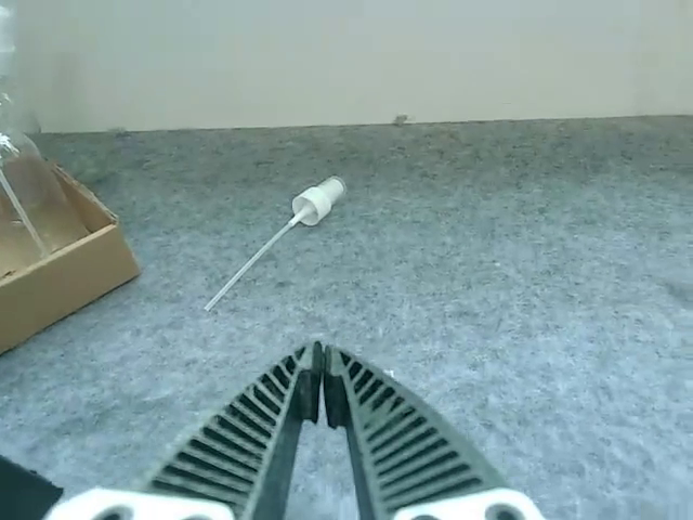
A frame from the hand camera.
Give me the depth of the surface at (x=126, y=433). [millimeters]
231

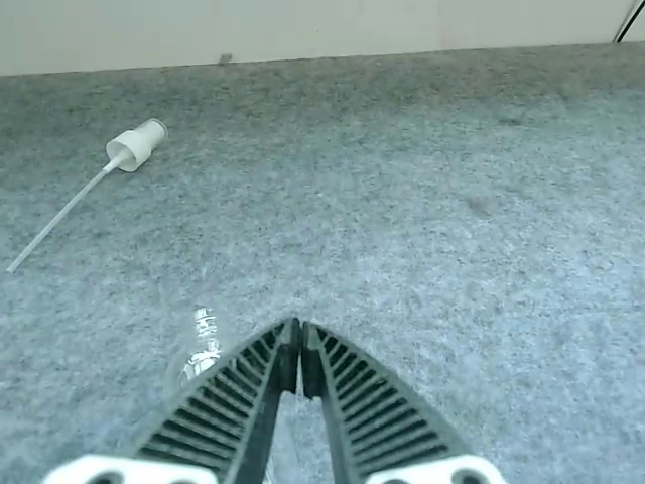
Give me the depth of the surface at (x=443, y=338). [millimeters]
222

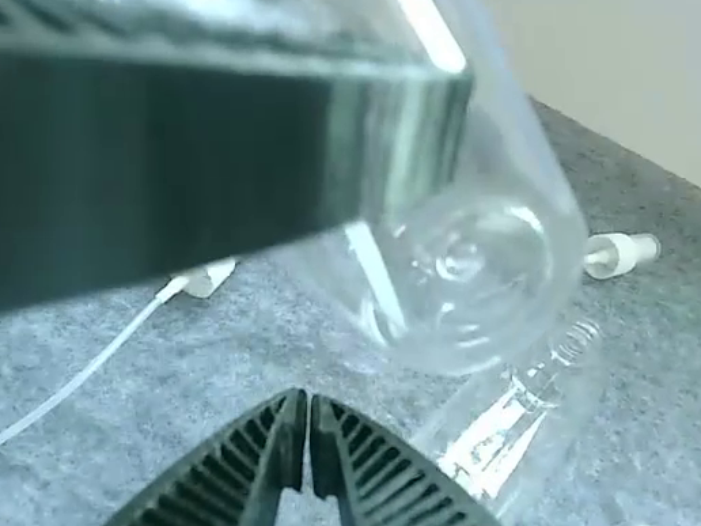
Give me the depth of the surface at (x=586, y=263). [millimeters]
317

